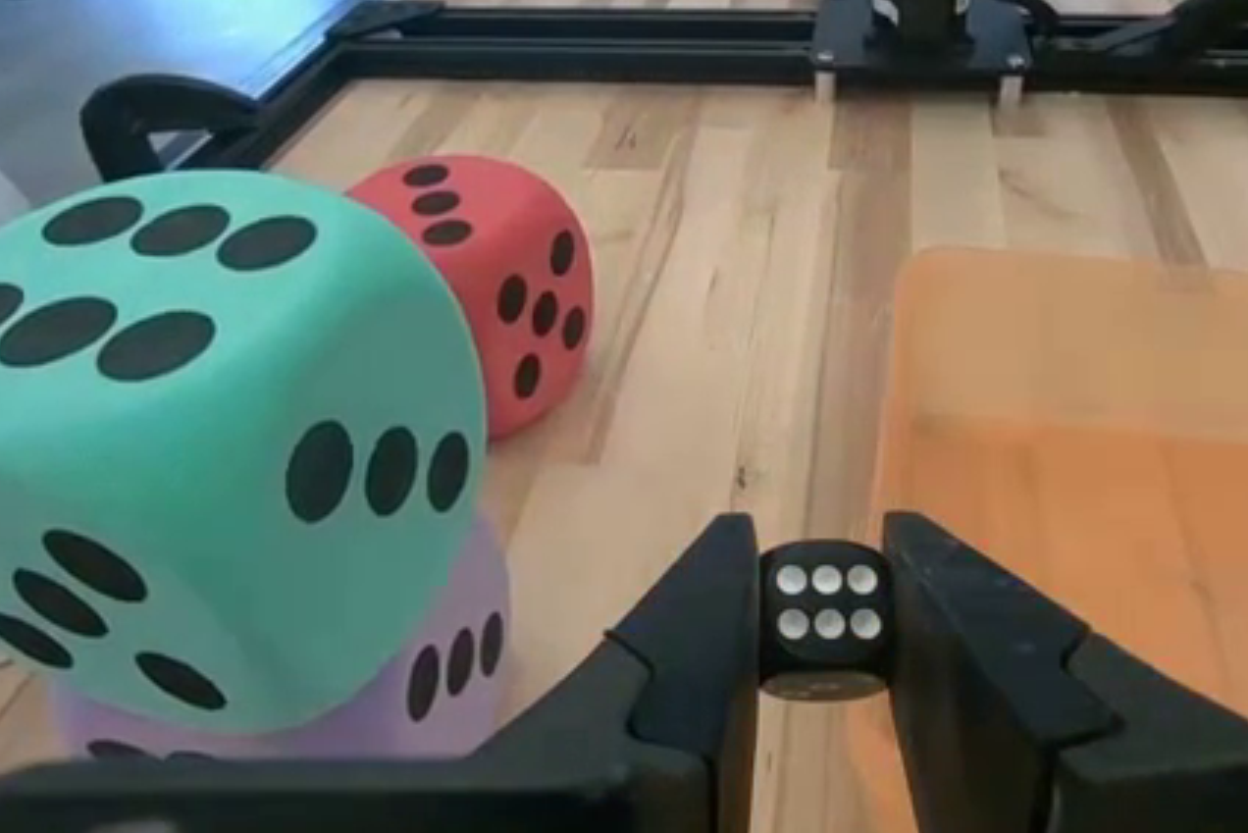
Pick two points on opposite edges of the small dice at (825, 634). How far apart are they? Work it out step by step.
Physical span ~ 1.6 cm
Opposite edges: (825, 543), (825, 699)
Apparent span = 699 - 543 = 156 px
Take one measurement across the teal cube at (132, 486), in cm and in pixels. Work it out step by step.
Physical span ~ 10.0 cm
Opposite edges: (29, 660), (311, 190)
Apparent span = sqrt((311 - 29)**2 + (660 - 190)**2) = 548 px
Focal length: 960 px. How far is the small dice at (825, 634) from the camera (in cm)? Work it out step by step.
Distance = focal length * physical span / apparent span = 960 * 1.6 / 156 = 9.8 cm
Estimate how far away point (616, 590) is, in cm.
30.3
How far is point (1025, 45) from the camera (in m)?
0.547
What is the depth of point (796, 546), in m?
0.100
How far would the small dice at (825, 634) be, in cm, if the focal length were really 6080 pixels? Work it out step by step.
Distance = focal length * physical span / apparent span = 6080 * 1.6 / 156 = 62.4 cm
